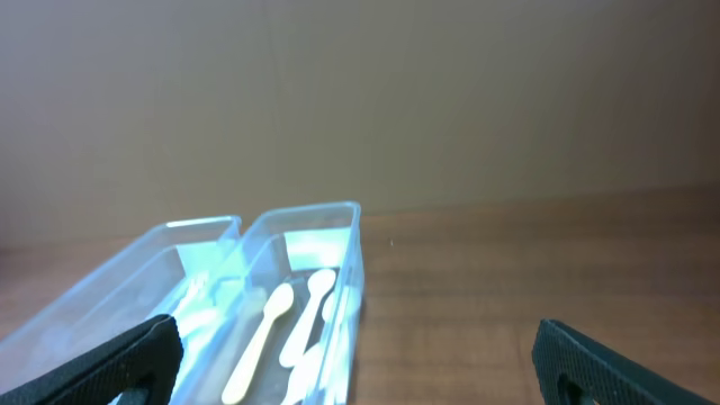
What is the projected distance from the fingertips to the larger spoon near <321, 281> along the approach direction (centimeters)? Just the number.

30.7

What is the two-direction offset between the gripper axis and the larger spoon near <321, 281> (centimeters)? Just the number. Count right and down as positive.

[-4.7, 21.4]

